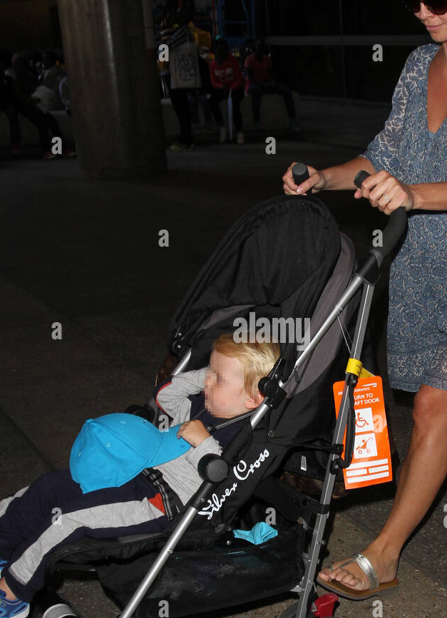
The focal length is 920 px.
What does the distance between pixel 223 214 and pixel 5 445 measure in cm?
546

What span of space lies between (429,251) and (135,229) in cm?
663

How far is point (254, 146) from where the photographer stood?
14866 millimetres

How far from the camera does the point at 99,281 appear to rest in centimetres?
773

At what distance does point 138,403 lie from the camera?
5095 mm

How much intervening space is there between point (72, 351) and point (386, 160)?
10.7 feet

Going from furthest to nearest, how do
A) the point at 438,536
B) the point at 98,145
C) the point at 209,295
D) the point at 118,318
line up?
the point at 98,145, the point at 118,318, the point at 438,536, the point at 209,295

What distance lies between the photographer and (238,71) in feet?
49.7

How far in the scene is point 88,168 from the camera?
1292 centimetres

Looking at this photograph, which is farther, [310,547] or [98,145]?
[98,145]

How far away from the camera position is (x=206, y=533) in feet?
8.69

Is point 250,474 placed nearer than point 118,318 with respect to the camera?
Yes

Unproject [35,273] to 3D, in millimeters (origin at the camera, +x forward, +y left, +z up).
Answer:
(8192, 1642, 307)

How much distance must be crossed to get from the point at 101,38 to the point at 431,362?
10157mm

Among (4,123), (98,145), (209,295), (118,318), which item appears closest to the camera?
(209,295)

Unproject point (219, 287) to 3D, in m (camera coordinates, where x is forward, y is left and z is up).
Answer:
(3.07, 0.01, 0.07)

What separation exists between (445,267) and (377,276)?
19.3 inches

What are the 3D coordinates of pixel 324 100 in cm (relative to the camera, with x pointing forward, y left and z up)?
(2056, -222, 458)

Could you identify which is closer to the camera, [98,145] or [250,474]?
[250,474]

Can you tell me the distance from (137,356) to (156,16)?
15.1 metres

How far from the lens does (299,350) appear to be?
2.69 metres

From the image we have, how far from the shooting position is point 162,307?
6850mm

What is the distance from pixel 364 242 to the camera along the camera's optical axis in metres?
8.25
